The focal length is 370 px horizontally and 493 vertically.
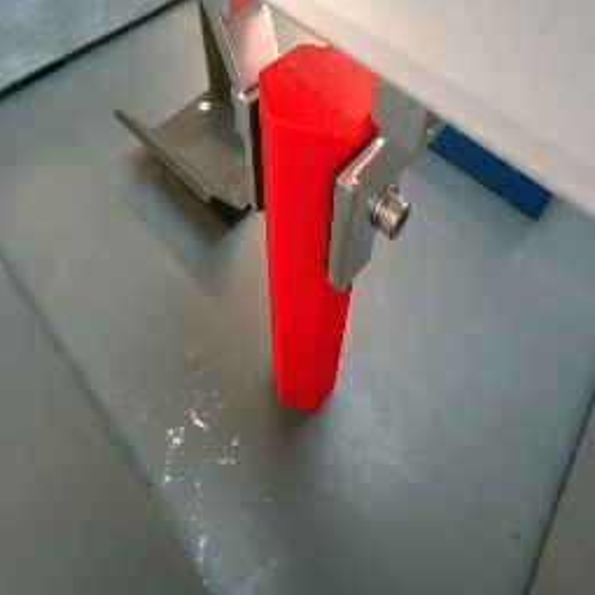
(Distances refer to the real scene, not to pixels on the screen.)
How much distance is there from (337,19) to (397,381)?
182 mm

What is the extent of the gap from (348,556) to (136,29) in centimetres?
47.3

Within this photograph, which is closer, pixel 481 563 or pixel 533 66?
pixel 533 66

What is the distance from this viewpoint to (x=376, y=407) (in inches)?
8.92

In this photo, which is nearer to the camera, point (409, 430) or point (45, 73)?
point (409, 430)

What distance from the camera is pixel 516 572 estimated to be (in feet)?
0.62

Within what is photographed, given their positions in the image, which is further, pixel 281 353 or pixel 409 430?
pixel 409 430

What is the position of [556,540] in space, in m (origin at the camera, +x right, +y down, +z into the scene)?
(0.132, 0.093, 0.187)

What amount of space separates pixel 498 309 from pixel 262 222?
181 mm

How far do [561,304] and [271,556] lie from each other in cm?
23.7

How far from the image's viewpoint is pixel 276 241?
147 mm

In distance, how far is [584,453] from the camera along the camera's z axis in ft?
0.68

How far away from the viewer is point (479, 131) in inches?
2.75

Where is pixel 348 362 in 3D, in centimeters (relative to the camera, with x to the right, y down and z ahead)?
(3.4, 3.2, 24.0)

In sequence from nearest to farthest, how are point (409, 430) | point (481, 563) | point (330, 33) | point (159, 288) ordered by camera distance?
point (330, 33)
point (481, 563)
point (409, 430)
point (159, 288)

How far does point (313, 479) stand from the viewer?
0.21 metres

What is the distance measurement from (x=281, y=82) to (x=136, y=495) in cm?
16.7

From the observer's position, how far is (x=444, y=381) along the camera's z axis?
0.771 ft

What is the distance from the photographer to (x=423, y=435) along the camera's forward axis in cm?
21.9

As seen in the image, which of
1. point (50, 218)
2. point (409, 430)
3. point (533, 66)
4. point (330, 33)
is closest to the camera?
point (533, 66)

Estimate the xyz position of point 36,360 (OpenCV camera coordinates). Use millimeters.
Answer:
(-157, 29, 214)

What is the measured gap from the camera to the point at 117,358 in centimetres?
23.8

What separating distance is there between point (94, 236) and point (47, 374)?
102mm
